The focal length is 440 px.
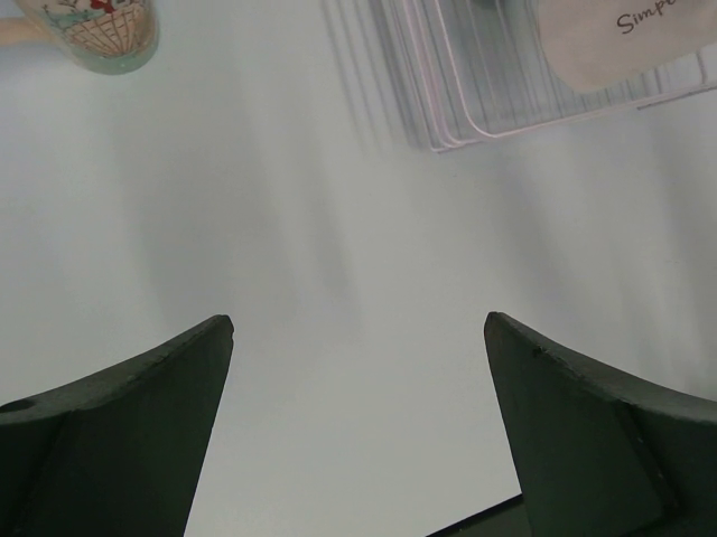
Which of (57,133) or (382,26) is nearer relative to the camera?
(57,133)

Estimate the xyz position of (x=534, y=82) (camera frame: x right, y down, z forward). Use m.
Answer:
(0.167, -0.184, 0.420)

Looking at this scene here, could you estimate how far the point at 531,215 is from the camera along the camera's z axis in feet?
1.357

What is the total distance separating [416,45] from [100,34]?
252 millimetres

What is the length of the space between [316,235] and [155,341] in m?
0.151

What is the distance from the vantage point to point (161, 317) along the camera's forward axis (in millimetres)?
336

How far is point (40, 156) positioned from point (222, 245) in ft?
0.475

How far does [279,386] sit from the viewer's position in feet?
1.165

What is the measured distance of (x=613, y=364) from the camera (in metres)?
0.430

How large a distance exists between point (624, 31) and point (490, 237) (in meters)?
0.186

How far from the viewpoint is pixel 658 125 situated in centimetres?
45.2

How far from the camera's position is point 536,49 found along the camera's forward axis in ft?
1.383

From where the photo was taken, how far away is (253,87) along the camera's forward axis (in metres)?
0.359

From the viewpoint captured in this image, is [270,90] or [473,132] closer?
[270,90]

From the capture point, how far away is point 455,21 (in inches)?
15.86

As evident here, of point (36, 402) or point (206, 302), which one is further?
point (206, 302)

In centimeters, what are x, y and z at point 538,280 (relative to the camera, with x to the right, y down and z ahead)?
(16.7, 0.8, 41.3)

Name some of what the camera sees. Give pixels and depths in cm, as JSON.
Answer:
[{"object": "mug", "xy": [95, 28], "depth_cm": 26.7}, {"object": "rack", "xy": [448, 101], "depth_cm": 39.9}]
